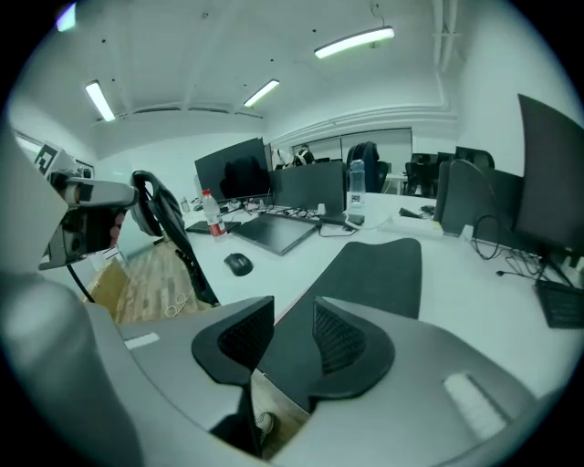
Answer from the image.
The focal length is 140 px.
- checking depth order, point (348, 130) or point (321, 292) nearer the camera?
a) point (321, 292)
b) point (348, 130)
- a
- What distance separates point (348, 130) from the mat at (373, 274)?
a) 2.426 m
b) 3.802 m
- b
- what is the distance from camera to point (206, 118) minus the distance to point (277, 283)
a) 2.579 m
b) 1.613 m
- a
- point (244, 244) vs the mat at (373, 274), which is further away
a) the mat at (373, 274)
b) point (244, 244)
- b
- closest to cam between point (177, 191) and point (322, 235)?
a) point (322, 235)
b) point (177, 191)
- a
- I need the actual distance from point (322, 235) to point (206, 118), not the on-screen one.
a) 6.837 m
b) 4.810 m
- b
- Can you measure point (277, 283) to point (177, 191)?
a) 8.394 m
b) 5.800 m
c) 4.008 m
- c
